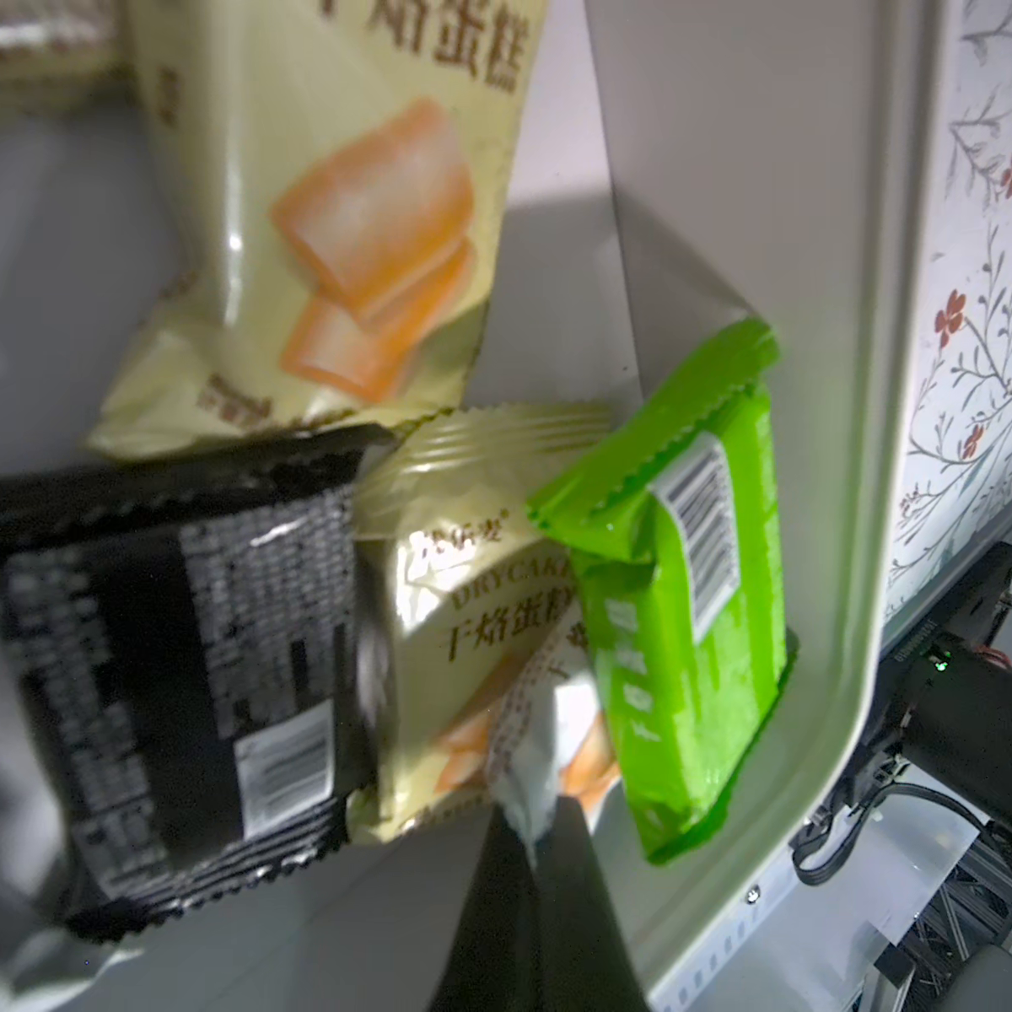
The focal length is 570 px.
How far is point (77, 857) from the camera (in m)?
0.08
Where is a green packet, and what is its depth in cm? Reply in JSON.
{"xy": [660, 511], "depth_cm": 8.6}
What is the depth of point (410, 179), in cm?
6.3
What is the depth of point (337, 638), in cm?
8.6
